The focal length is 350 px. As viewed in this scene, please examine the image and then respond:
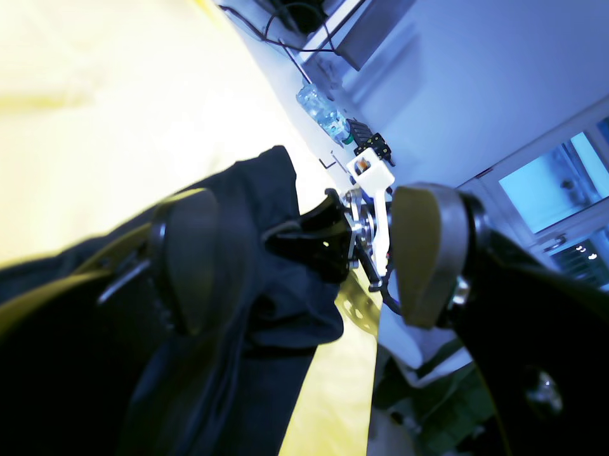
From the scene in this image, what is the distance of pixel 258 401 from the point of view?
23.2 cm

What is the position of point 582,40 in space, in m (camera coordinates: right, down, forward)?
(1.373, -0.928, 1.653)

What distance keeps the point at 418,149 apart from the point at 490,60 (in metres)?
0.561

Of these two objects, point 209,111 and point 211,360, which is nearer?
point 211,360

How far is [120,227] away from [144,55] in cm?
20.3

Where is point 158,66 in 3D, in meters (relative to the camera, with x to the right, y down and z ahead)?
(-0.144, -0.160, 0.345)

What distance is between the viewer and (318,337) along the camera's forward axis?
0.308 metres

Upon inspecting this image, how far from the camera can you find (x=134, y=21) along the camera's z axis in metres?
0.351

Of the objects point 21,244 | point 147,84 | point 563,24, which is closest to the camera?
point 21,244

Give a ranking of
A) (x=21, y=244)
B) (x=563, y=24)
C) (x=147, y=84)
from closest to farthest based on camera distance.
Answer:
(x=21, y=244), (x=147, y=84), (x=563, y=24)

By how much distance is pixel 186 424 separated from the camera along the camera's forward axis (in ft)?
0.607

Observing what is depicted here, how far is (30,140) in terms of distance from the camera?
0.661 ft

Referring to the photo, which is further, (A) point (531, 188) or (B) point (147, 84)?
(A) point (531, 188)

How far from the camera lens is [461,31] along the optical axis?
1739 millimetres

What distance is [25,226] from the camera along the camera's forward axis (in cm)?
17.7

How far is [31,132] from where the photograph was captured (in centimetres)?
20.5

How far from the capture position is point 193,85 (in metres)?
0.380

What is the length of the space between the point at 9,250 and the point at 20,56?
0.459ft

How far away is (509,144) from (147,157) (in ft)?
6.966

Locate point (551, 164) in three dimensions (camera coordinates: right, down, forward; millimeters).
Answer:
(1406, -359, 1919)

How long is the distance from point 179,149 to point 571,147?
7.412ft

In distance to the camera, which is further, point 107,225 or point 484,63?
point 484,63

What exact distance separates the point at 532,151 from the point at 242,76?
1.979 metres
